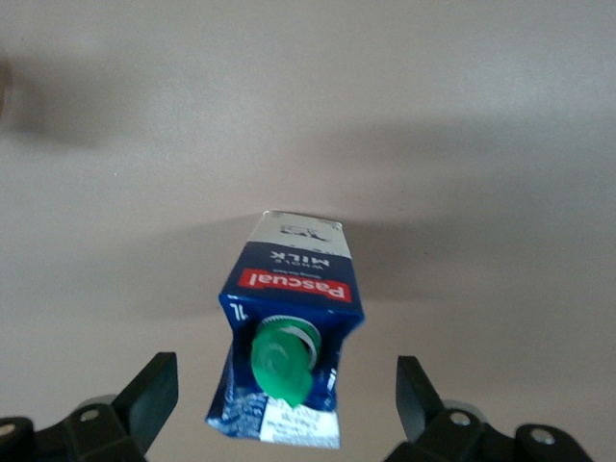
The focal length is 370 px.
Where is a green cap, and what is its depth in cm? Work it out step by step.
Pixel: (287, 342)
Edges: (275, 398), (291, 318)
Span in pixels = √((291 - 275)² + (398 - 318)²) = 82 px
True span ≈ 3.5 cm
Depth = focal length · true span / span in pixels = 370 · 3.5 / 82 = 15.8 cm
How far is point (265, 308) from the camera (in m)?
0.177
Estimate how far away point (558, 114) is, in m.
0.331
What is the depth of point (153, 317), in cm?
38.7
